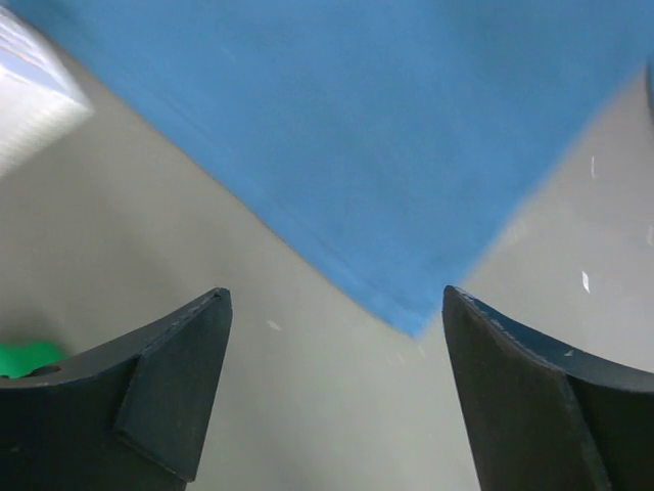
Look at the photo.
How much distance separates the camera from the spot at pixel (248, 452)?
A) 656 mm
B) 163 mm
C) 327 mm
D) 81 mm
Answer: C)
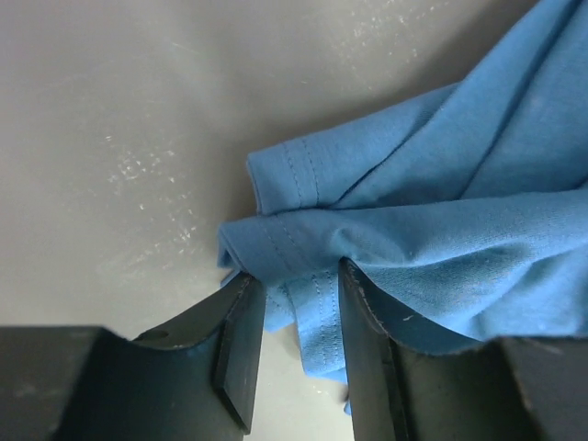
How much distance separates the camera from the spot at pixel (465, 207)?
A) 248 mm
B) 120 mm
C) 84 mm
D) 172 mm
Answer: B)
